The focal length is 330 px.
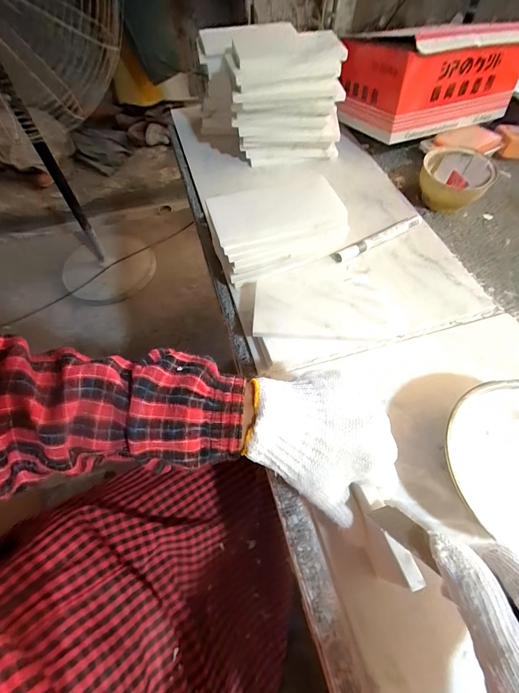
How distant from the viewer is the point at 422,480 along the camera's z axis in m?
0.301

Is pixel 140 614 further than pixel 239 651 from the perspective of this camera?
No

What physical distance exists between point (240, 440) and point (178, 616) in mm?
288

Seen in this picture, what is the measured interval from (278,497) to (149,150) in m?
2.224

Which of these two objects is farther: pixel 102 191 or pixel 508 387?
pixel 102 191

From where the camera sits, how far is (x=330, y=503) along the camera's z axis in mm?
235

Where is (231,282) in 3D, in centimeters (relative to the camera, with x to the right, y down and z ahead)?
(-3.4, -8.0, 40.7)

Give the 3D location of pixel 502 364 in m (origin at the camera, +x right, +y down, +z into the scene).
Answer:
(0.274, 0.020, 0.368)

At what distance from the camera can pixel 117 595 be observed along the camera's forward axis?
0.311 metres

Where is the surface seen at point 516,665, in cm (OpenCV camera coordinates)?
(12.5, 15.4, 15.8)

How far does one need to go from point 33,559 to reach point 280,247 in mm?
400

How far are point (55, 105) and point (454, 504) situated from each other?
133.0 cm

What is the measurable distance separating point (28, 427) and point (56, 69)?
1.485 meters

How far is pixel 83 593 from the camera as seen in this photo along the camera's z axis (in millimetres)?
295

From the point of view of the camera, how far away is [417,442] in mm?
318

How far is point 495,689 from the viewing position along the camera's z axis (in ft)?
0.530

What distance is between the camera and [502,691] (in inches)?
6.25

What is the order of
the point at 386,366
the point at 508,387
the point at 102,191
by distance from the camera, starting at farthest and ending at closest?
the point at 102,191
the point at 386,366
the point at 508,387

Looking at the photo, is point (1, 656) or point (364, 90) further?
point (364, 90)

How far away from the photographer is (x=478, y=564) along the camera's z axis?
186mm

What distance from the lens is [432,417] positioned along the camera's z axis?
0.329 m

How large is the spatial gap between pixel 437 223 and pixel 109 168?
2064mm

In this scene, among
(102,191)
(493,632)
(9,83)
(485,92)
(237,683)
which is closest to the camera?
(493,632)
